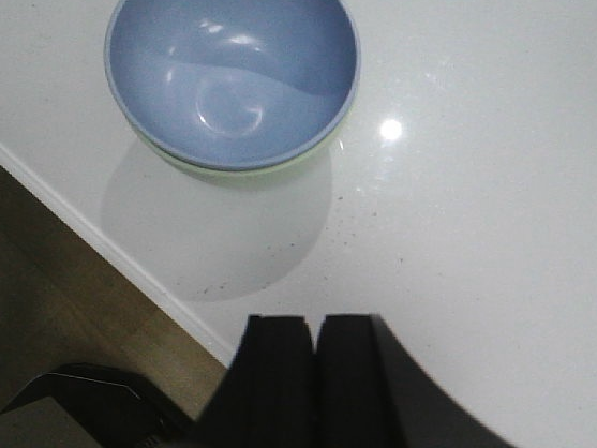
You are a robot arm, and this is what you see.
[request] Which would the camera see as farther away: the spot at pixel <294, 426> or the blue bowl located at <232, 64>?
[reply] the blue bowl located at <232, 64>
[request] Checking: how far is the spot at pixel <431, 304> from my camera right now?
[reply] 0.31 m
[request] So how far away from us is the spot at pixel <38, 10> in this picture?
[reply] 0.39 m
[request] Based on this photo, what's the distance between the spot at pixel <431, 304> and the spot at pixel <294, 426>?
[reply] 0.24 m
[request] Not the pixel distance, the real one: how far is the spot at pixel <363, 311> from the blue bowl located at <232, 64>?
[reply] 0.18 m
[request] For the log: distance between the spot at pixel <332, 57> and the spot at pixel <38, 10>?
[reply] 0.23 m
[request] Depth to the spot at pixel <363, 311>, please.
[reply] 0.31 m
